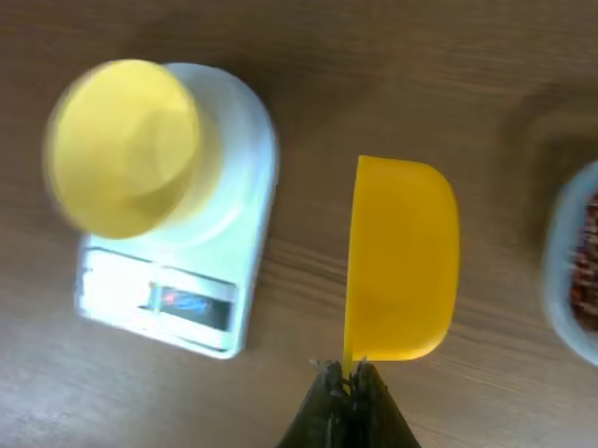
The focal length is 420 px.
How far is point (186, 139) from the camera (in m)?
0.310
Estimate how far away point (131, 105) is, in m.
0.306
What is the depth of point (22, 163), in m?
0.403
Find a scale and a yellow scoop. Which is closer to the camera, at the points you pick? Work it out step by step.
Scale: pixel (166, 281), depth ≈ 33.2 cm
Yellow scoop: pixel (402, 277), depth ≈ 10.3 cm
Compare the depths: 10.3 < 33.2
Answer: yellow scoop
